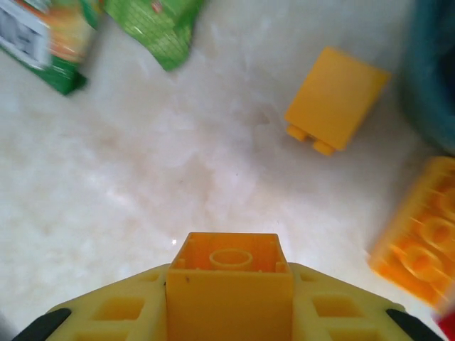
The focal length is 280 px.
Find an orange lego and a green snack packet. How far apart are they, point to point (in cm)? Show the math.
Orange lego: pixel (335, 97), depth: about 12.8 cm
Green snack packet: pixel (46, 33), depth: about 18.9 cm
Offset in the image plane: about 18.4 cm
Depth offset = 18.9 - 12.8 = 6.1 cm
Straight-line distance = sqrt(offset in the image plane^2 + depth offset^2) = sqrt(18.4^2 + 6.1^2) = 19.4 cm
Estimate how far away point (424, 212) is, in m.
0.128
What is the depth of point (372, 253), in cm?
15.4
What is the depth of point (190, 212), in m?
0.187
